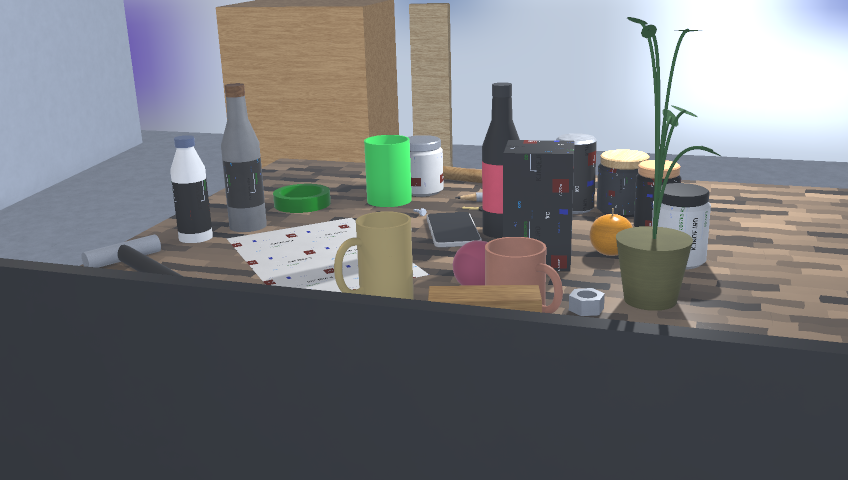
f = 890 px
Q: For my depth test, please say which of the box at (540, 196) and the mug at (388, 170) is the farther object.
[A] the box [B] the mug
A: [B]
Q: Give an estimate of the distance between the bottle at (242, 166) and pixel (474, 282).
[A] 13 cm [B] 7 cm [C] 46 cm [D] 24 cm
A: [C]
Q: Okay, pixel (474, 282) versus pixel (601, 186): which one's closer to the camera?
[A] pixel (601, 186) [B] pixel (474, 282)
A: [B]
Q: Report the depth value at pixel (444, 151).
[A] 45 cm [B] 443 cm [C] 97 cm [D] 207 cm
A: [B]
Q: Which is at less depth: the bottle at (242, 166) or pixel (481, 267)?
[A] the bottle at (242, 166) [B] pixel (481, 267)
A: [B]
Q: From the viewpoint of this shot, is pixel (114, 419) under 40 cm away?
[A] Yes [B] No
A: [B]
